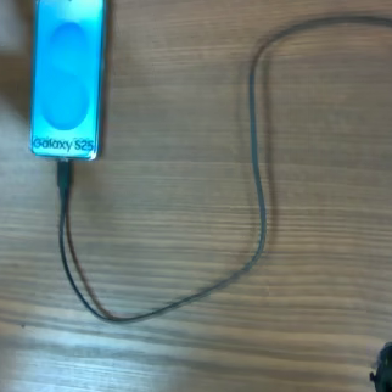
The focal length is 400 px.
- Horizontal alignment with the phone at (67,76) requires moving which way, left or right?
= left
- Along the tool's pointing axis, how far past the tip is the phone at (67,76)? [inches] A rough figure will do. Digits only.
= 12
